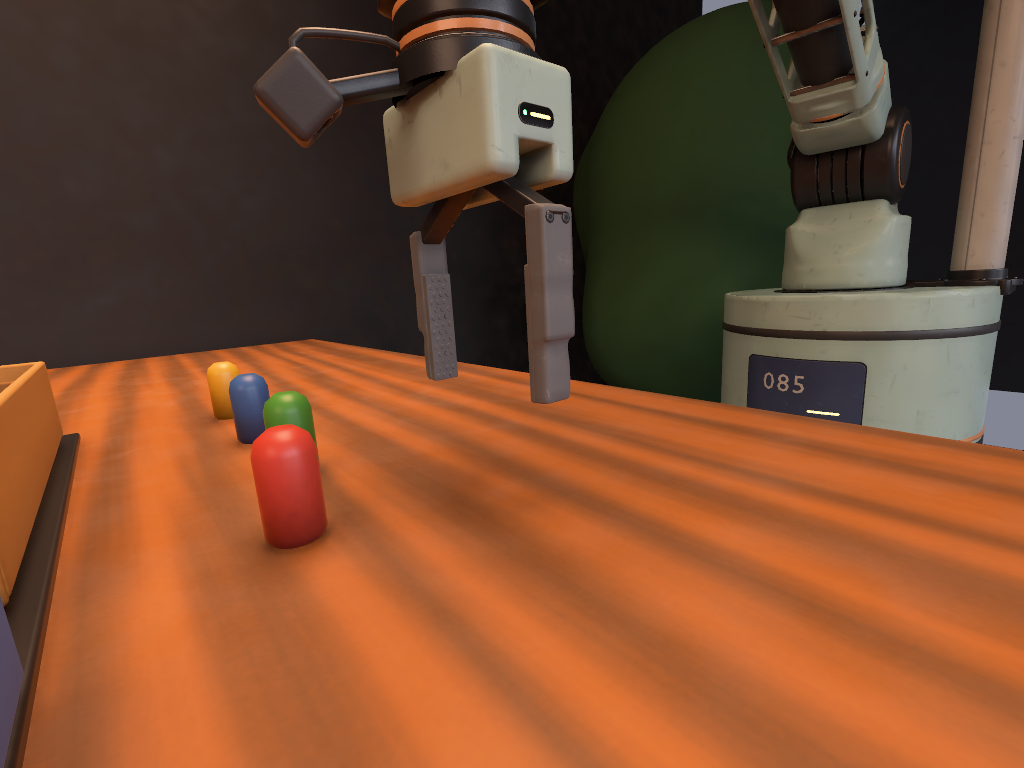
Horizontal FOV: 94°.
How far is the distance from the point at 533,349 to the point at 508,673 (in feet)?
0.394

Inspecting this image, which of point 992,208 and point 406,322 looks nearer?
point 992,208

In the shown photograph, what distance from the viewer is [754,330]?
694mm

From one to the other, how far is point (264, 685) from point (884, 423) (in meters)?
0.720

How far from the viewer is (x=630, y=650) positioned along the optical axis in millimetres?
138

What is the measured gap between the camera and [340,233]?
1.166 metres

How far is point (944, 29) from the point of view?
12.483 ft

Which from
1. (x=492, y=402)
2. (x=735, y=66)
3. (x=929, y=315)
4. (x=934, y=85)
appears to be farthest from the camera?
(x=934, y=85)

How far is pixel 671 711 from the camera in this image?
0.118m

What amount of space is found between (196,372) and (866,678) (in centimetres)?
83.0

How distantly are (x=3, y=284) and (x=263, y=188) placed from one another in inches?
18.64

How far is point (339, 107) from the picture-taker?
0.186 meters

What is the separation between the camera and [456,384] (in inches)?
20.67

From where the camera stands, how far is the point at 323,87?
0.181 metres

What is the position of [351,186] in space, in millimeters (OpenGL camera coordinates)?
(-391, 481, -1170)

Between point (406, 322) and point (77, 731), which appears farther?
point (406, 322)

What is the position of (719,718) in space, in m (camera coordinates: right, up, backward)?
(0.050, -0.080, -0.115)

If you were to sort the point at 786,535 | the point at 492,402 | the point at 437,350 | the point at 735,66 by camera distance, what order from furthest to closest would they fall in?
the point at 735,66
the point at 492,402
the point at 437,350
the point at 786,535

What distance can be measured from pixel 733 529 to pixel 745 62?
119.0 centimetres

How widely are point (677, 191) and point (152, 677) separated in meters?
1.172

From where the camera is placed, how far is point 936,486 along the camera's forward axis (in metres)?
0.227

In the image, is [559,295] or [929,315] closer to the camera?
[559,295]

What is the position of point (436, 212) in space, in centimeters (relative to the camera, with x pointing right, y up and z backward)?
(-3.9, 8.8, -24.7)
